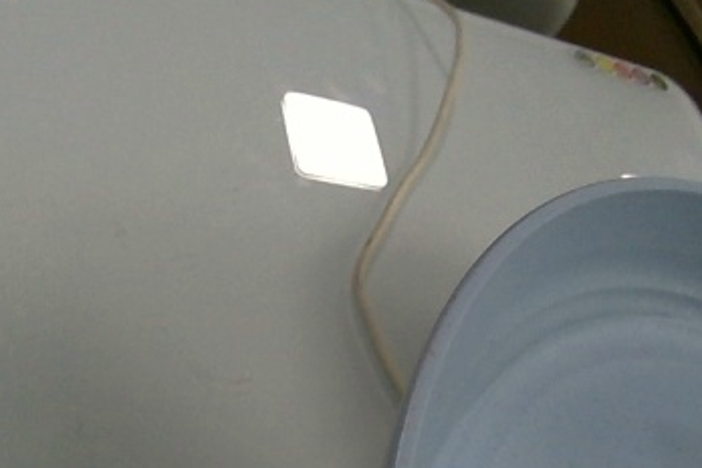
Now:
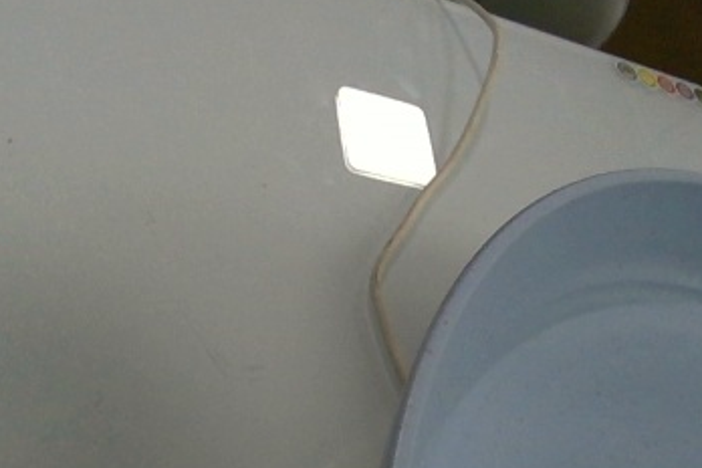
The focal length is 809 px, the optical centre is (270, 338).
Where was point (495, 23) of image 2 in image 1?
[457, 15]
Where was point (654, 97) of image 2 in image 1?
[613, 84]
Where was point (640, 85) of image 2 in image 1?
[599, 72]
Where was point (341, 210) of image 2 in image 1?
[316, 211]
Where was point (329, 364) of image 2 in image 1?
[317, 372]
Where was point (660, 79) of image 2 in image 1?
[617, 66]
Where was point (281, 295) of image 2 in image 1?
[261, 303]
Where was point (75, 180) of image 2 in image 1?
[37, 193]
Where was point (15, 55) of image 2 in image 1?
out of view
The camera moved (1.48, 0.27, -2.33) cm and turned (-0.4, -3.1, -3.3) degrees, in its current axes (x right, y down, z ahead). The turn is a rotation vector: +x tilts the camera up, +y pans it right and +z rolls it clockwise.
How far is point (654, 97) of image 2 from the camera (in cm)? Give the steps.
Match in image 1: (613, 84)
Lens distortion: small
With the camera's turn undone = (613, 84) rotated by (0.4, 3.1, 3.3) degrees = (681, 93)
Shift in x = 681 - 654 = 27 px
Pixels from centre = 681 - 270 = 411 px
Depth = (focal length * move right - pixels from centre * move ahead) / shift = (809 * 1.48 - 411 * (-2.33)) / 27 = (1197.32 - (-957.63)) / 27 = 2154.95 / 27 = 79.8 cm
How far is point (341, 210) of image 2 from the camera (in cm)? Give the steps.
Match in image 1: (316, 211)
Lens distortion: small
With the camera's turn undone = (316, 211) rotated by (0.4, 3.1, 3.3) degrees = (368, 209)
Shift in x = 368 - 341 = 27 px
Pixels from centre = 368 - 270 = 98 px
Depth = (focal length * move right - pixels from centre * move ahead) / shift = (809 * 1.48 - 98 * (-2.33)) / 27 = (1197.32 - (-228.34)) / 27 = 1425.66 / 27 = 52.8 cm
